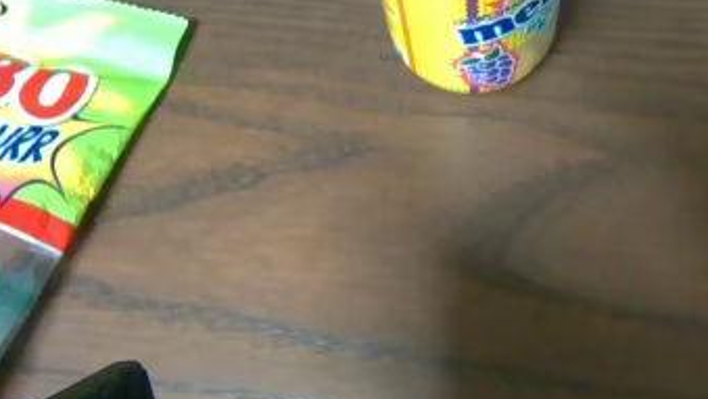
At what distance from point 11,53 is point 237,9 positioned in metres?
0.074

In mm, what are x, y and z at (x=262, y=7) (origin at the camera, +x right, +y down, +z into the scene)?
(-32, -70, 253)

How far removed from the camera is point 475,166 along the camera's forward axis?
0.713 feet

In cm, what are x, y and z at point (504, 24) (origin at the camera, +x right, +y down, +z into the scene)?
(4.2, -4.9, 18.3)

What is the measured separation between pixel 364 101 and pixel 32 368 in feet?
0.424

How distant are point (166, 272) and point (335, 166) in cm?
6.2

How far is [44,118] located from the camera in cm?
23.4

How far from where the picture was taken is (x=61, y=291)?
0.230m

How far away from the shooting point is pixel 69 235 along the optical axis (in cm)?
22.9

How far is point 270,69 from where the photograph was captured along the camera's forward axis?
0.798ft

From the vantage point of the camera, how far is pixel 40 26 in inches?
9.64

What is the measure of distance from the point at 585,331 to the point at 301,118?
11.6 cm

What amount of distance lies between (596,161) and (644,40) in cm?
5.0

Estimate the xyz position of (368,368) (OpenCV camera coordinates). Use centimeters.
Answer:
(0.5, 4.9, 20.3)

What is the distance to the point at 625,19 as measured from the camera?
0.224 metres

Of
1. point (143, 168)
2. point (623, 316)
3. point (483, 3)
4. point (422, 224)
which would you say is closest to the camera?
point (483, 3)

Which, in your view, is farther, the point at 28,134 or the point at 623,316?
the point at 28,134

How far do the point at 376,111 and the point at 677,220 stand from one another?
0.104 meters

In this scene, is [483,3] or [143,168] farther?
[143,168]

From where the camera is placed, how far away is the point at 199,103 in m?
0.244

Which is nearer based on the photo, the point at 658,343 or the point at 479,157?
the point at 658,343

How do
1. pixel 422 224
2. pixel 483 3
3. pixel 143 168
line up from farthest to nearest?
pixel 143 168 > pixel 422 224 > pixel 483 3

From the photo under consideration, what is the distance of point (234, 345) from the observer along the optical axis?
0.700 feet
